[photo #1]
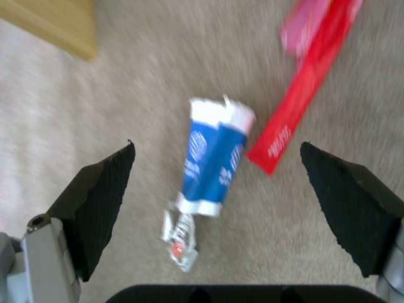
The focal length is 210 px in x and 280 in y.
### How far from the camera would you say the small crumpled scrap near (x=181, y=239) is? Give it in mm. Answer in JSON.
{"result_mm": 311}

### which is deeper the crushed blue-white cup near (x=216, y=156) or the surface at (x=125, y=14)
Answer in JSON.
{"result": "surface at (x=125, y=14)"}

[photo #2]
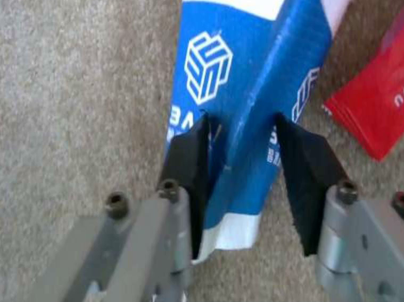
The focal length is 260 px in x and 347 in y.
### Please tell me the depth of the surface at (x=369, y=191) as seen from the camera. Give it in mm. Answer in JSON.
{"result_mm": 118}

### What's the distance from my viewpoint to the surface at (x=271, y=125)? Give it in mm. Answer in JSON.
{"result_mm": 120}

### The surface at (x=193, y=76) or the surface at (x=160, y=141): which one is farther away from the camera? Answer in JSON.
{"result": "surface at (x=160, y=141)"}

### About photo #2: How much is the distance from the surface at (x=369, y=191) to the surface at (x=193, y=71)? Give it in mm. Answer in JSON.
{"result_mm": 98}

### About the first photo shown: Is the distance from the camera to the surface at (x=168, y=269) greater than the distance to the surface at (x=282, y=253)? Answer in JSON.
{"result": true}

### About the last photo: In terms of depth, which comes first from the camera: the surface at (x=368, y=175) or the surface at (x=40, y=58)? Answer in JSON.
{"result": "surface at (x=368, y=175)"}

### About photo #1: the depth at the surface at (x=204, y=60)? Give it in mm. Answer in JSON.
{"result_mm": 338}

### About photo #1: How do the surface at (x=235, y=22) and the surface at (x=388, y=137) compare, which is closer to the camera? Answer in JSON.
{"result": "surface at (x=388, y=137)"}

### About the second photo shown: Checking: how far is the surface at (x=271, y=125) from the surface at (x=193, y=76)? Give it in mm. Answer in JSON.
{"result_mm": 44}

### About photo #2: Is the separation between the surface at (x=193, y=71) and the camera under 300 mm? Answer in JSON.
{"result": true}

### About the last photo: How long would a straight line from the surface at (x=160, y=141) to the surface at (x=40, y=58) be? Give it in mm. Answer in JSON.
{"result_mm": 100}

